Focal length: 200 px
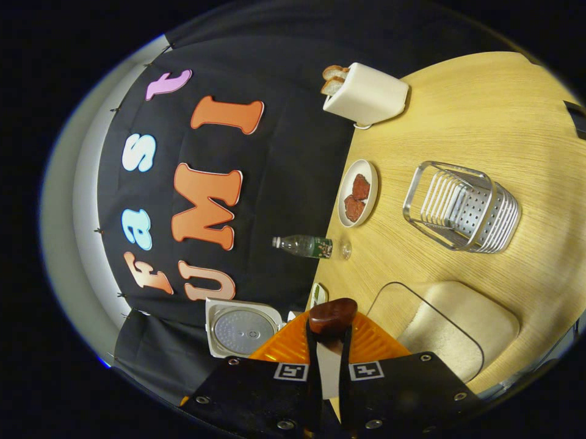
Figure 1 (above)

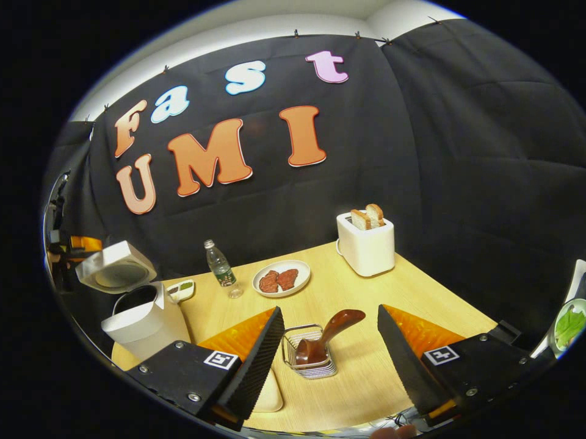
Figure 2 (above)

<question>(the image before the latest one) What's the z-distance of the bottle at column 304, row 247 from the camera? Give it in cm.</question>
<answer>50.3 cm</answer>
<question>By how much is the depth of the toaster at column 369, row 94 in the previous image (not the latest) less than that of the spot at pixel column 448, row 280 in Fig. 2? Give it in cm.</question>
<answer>39.4 cm</answer>
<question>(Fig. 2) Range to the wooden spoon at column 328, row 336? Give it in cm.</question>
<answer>22.2 cm</answer>
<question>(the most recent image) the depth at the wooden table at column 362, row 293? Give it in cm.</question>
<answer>46.0 cm</answer>
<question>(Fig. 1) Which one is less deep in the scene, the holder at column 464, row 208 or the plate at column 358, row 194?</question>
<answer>the holder</answer>
